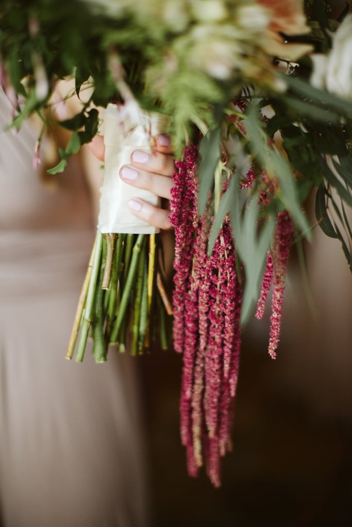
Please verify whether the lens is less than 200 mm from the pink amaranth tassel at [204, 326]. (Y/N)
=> N
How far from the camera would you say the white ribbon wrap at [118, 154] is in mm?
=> 414 mm
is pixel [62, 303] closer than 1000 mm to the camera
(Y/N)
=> Y
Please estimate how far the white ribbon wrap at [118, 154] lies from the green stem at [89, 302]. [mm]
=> 126 mm
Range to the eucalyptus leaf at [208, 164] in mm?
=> 331 mm
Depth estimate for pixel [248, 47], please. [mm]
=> 293 mm
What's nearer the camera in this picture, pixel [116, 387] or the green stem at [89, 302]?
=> the green stem at [89, 302]
